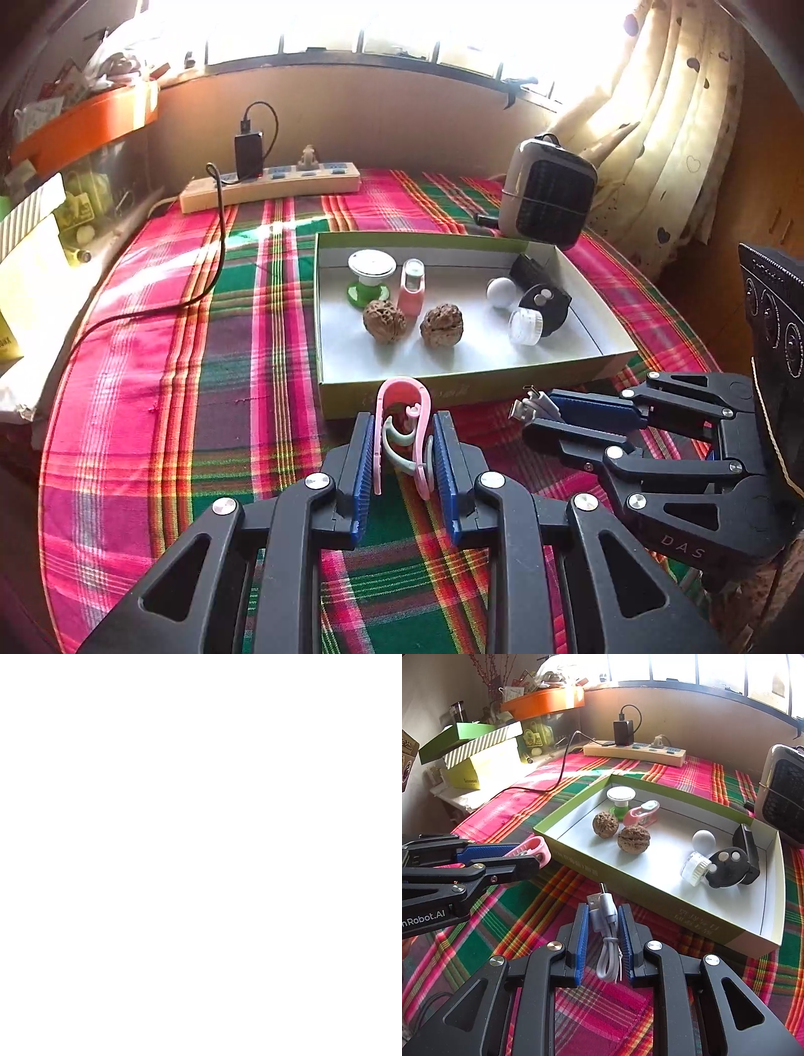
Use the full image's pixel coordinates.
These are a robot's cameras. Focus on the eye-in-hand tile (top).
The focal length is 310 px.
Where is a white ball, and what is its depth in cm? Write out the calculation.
Location: (501, 293)
Endpoints: (504, 276), (504, 309)
Apparent size = 309 - 276 = 33 px
Real size ≈ 2.6 cm
Distance from the camera = focal length · real size / apparent size = 310 · 2.6 / 33 = 24.4 cm
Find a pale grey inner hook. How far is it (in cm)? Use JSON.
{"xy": [402, 433], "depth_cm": 12.6}
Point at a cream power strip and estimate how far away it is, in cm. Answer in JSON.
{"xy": [272, 189], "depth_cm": 34.6}
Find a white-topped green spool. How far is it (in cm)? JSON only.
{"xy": [370, 276], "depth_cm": 20.7}
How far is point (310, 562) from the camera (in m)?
0.053
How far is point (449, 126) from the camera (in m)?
0.485
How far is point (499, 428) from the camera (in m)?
0.179
